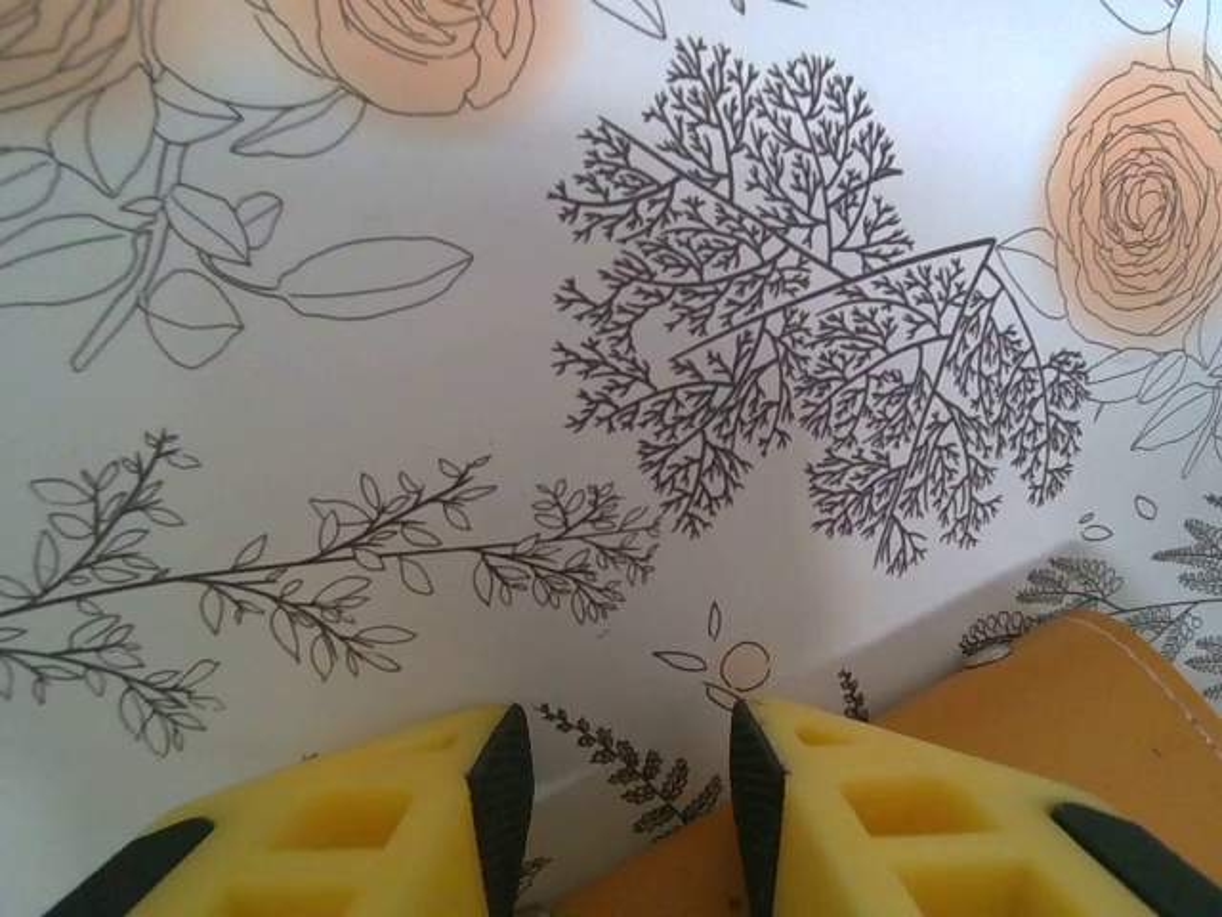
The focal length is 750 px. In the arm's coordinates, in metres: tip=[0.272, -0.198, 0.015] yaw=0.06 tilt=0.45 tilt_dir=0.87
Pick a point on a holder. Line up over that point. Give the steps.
Holder: at (1077, 707)
Where the gripper would land: (623, 719)
Error right in the picture ~ 0.057 m
Error up in the picture ~ 0.001 m
Picture right, in the arm's axes = (cos(yaw), sin(yaw)) = (cos(0.06), sin(0.06)) = (0.998, 0.060)
Picture up, in the arm's axes = (-sin(yaw), cos(yaw)) = (-0.060, 0.998)
Move = error right * picture right + error up * picture up = 0.057 * (0.998, 0.060) + 0.001 * (-0.060, 0.998) = (0.057, 0.004) m
New position = tip + move = (0.272, -0.198) + (0.057, 0.004) = (0.329, -0.194) m
Distance to move = sqrt(0.057**2 + 0.004**2) = 0.057 m
Lined up before moving (within 0.02 m)? 0.057 >= 0.02, so no
